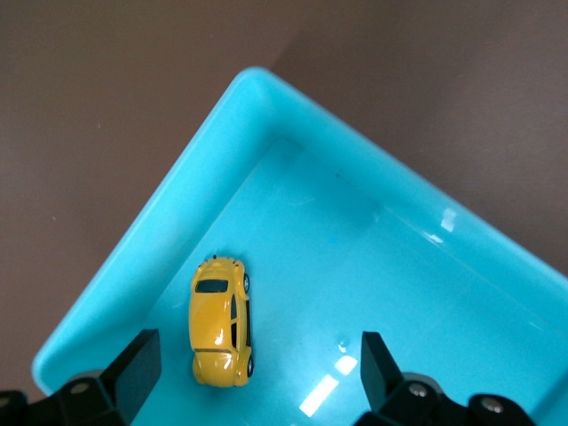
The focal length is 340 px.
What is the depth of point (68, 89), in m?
0.340
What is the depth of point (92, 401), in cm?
9.9
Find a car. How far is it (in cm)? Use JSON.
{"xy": [220, 320], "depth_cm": 26.5}
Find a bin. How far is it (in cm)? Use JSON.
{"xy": [133, 257], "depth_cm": 23.1}
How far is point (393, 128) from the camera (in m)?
0.287
